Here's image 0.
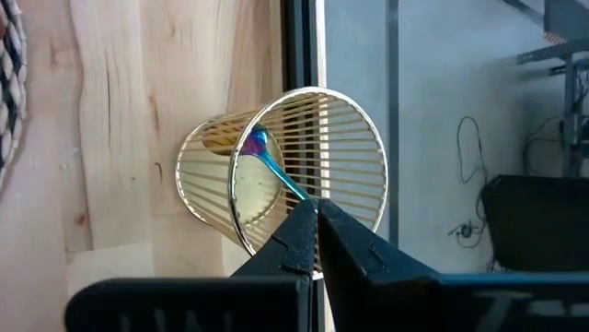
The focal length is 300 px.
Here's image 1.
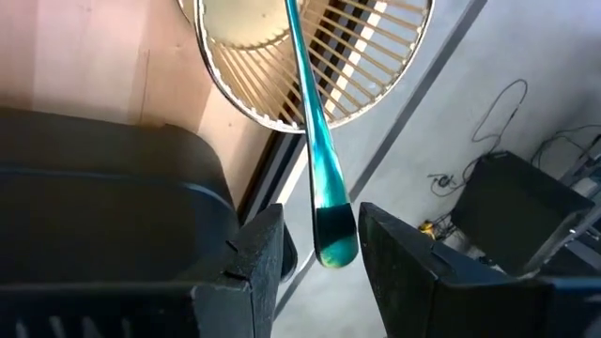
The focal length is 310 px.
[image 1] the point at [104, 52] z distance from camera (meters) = 0.16
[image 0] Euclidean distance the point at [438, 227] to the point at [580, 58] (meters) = 1.46
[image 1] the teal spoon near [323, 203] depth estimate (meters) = 0.10
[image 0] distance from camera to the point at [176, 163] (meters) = 0.18
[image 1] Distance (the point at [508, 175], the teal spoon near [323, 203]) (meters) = 1.95
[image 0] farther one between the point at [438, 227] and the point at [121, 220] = point at [438, 227]
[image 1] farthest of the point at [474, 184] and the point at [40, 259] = point at [474, 184]
